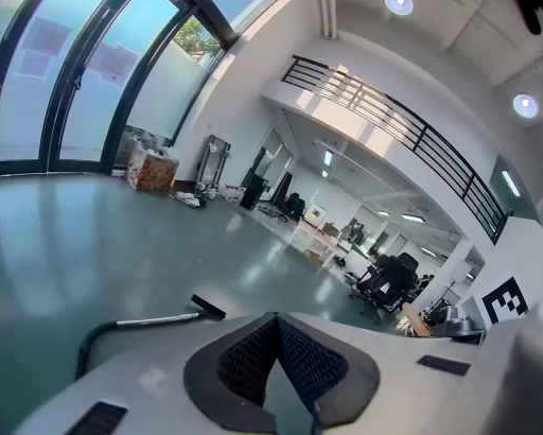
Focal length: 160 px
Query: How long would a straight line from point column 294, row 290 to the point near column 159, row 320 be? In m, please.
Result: 1.45
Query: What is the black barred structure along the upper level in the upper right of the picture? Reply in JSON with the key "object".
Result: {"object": "railing"}
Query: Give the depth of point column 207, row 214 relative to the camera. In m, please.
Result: 2.38
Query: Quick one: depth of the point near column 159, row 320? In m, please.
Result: 0.67
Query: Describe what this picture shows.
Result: A tilted wide-angle view of a bright indoor workspace with a shiny green floor, tall glass doors on the left, office chairs and desks in the back, a railed upper level, and dark gripper fingers in the foreground.
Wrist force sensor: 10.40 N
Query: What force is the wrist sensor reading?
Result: 10.40 N
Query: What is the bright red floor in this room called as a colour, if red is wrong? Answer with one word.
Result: Green
